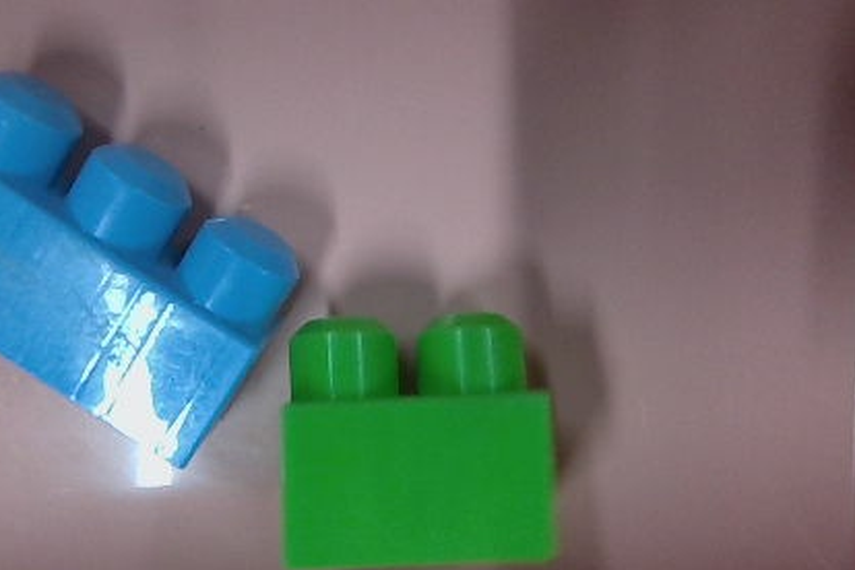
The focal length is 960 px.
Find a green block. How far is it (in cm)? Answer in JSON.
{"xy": [434, 476], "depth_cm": 22.2}
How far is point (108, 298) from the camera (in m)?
0.229
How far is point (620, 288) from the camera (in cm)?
25.1
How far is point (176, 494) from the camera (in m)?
0.275
